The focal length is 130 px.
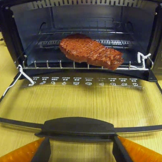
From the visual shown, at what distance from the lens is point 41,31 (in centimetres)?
31.2

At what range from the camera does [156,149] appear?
0.142 meters

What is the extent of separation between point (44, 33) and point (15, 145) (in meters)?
0.300

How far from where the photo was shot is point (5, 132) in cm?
17.8

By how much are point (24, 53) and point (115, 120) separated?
0.212m

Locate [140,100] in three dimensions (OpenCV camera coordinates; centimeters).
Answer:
(10.4, 3.9, 21.6)

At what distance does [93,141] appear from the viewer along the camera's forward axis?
0.488 feet

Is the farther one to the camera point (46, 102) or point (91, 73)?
point (91, 73)

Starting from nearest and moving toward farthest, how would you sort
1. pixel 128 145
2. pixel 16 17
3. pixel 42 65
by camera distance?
pixel 128 145 < pixel 16 17 < pixel 42 65

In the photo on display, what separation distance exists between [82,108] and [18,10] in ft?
0.716

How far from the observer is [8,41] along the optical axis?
206mm

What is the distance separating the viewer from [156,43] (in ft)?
0.636

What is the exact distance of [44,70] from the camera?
254 mm

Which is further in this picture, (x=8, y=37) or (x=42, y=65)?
(x=42, y=65)

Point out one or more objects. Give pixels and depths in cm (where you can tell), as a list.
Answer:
- wire rack (76, 65)
- door handle (79, 126): 14.9 cm

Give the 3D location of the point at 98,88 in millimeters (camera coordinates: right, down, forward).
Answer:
(33, 16, 247)

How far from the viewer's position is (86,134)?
5.61 inches

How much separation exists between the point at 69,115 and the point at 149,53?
0.589 feet
